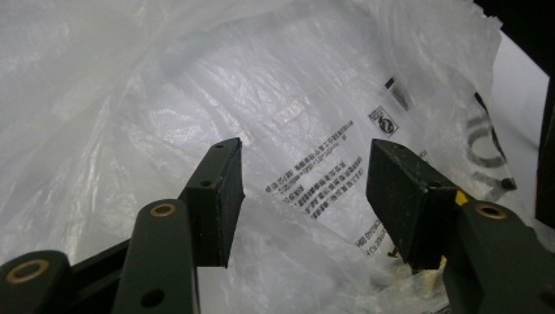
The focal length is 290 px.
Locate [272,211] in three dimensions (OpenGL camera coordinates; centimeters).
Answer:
(-0.2, -2.7, -14.1)

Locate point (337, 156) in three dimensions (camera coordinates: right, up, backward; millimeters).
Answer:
(37, 1, -177)

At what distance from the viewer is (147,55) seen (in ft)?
0.496

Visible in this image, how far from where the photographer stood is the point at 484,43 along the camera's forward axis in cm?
21.7

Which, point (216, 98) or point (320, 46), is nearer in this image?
point (216, 98)

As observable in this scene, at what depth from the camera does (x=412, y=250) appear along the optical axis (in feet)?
0.262

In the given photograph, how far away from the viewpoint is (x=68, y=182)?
0.371ft

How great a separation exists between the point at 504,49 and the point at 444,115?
0.955 ft

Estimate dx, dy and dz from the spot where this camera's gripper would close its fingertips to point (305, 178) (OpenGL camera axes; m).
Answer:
(0.006, -0.010, -0.049)

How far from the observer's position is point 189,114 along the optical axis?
0.147m

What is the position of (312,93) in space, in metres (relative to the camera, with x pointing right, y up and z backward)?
(0.023, 0.043, -0.190)

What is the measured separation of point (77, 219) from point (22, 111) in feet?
0.170

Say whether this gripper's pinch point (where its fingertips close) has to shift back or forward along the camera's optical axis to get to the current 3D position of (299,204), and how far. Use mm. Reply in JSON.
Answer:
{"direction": "forward", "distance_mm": 41}

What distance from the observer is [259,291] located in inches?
4.90

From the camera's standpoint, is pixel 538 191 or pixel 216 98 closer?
pixel 216 98

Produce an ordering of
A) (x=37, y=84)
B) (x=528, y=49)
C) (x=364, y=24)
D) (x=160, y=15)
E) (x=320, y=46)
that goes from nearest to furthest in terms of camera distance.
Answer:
(x=37, y=84) → (x=160, y=15) → (x=320, y=46) → (x=364, y=24) → (x=528, y=49)

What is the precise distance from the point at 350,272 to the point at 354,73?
0.145 metres

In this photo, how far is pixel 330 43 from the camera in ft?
0.723

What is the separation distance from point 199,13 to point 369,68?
0.134 m

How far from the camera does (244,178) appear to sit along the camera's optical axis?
0.145 m

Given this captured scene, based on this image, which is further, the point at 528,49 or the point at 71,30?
the point at 528,49

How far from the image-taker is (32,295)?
1.79 inches

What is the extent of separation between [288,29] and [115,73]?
12.3 centimetres

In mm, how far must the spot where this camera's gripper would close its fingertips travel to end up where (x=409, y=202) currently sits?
43

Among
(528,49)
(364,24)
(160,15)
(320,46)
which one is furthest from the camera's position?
(528,49)

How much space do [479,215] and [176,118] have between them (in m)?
0.130

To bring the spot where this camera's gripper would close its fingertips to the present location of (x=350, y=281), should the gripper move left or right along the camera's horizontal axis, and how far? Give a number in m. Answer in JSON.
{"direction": "right", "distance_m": 0.025}
